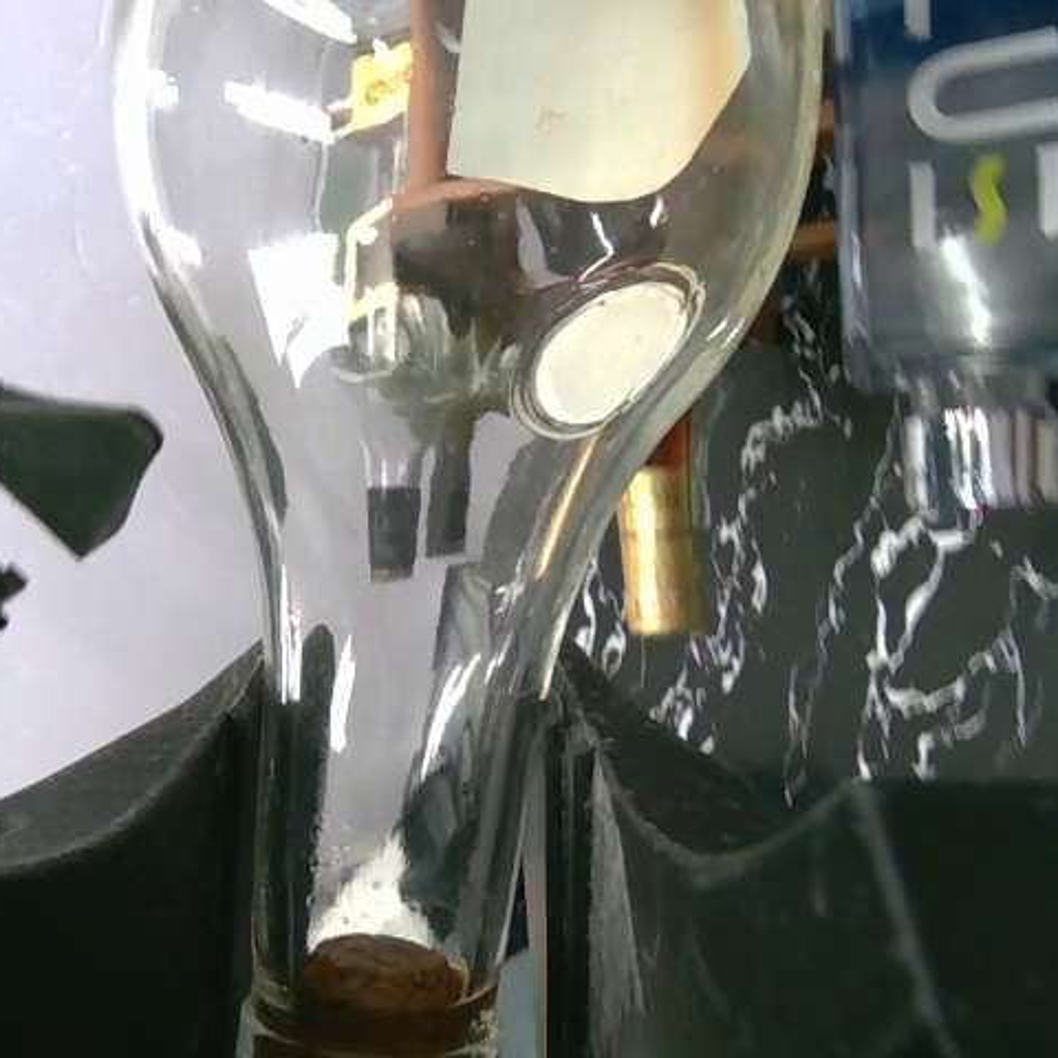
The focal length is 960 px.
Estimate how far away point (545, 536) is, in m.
0.102
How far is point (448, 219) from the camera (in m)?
0.086
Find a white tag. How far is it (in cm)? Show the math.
Pixel: (596, 78)
Edge pixels: (455, 101), (726, 101)
Apparent size = 726 - 455 = 271 px
Real size ~ 2.5 cm
Depth = focal length * real size / apparent size = 960 * 2.5 / 271 = 8.9 cm
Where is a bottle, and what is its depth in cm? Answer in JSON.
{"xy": [997, 287], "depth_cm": 20.4}
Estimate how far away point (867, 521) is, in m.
0.442
